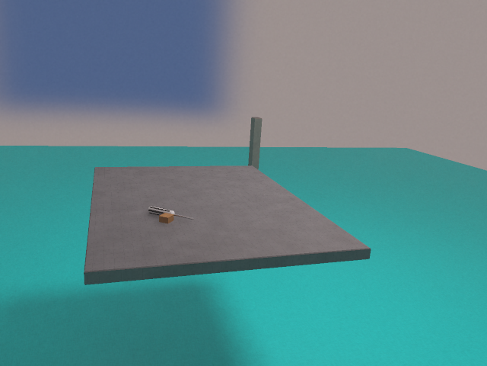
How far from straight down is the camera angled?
75 degrees
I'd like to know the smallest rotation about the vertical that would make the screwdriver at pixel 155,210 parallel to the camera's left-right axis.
24 degrees
